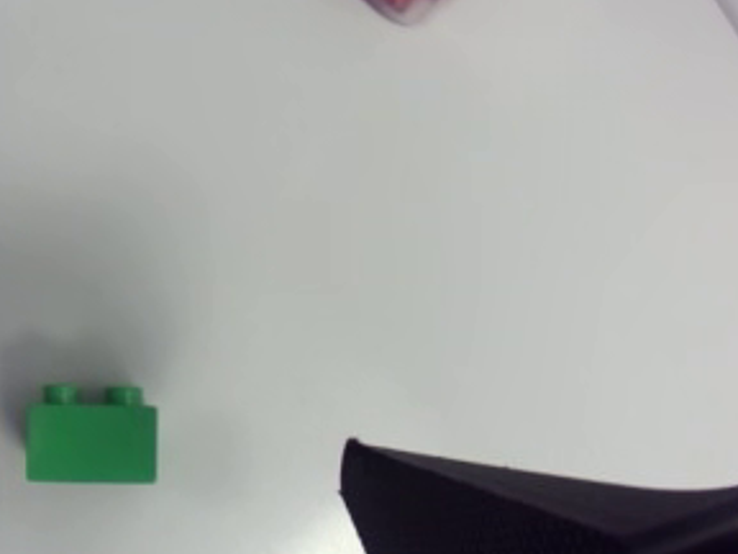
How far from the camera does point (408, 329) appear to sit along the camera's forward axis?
0.653 ft

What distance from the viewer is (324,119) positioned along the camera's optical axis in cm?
19.9

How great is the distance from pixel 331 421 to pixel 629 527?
0.14 m

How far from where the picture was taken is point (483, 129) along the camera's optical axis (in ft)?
0.76

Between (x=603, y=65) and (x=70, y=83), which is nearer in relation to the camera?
(x=70, y=83)

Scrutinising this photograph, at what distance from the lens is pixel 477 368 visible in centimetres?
21.0

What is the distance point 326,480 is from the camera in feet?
0.58

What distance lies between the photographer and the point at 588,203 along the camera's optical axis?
10.01 inches

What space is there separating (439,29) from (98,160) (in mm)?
152

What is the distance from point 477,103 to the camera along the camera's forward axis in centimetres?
23.4

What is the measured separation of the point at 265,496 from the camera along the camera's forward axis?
0.549 ft

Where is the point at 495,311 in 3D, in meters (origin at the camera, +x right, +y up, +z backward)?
(0.049, -0.012, -0.218)

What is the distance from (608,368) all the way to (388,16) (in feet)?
0.56

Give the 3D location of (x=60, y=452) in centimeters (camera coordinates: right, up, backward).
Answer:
(-6.9, -4.1, -11.6)

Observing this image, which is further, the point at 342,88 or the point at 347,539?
the point at 342,88

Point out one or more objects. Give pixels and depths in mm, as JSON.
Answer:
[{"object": "small dark green brick", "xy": [88, 432], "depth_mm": 120}]

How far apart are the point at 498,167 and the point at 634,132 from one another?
11.3cm

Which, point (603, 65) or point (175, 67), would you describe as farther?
point (603, 65)
